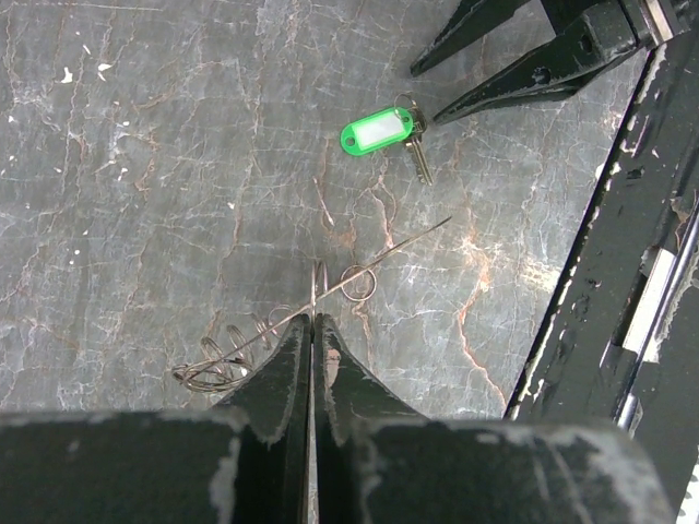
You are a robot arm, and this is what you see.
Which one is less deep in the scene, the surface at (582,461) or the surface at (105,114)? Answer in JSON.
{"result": "surface at (582,461)"}
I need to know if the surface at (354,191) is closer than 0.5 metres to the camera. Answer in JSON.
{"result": true}
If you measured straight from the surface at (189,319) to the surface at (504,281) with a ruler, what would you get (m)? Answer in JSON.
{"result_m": 0.202}
